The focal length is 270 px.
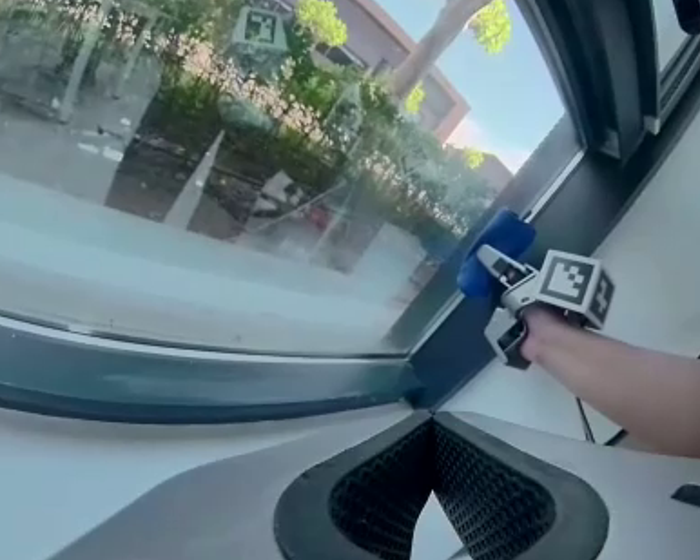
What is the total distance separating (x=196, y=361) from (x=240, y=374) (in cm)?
5.9

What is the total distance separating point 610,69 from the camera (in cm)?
17.8

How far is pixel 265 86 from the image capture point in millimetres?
238

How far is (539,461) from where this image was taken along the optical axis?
5.6cm

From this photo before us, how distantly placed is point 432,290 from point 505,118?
334 millimetres

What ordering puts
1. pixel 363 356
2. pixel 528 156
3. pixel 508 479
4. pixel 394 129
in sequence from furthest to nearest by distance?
pixel 363 356 > pixel 528 156 > pixel 394 129 > pixel 508 479

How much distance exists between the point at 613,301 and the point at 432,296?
33.7cm

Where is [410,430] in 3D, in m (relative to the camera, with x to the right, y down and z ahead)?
(0.019, 0.054, 0.088)

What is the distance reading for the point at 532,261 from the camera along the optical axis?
42.3 cm

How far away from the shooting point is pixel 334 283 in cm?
44.8

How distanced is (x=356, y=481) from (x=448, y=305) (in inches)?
19.99

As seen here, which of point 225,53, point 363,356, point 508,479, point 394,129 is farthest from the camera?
point 363,356

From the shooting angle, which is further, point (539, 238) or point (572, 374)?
point (539, 238)

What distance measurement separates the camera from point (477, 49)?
24.4 cm

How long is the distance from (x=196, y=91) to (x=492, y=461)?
1.094ft

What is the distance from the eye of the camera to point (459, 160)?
35.5 centimetres

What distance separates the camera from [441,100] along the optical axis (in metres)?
0.287

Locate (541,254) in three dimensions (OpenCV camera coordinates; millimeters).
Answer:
(340, -47, 412)

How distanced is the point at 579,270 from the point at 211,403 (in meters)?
0.460

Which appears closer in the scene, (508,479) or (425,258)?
(508,479)

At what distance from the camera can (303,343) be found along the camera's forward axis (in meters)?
0.458

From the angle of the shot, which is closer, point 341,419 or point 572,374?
point 572,374

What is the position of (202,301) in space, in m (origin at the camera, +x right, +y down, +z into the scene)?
(-0.207, 0.030, 0.381)
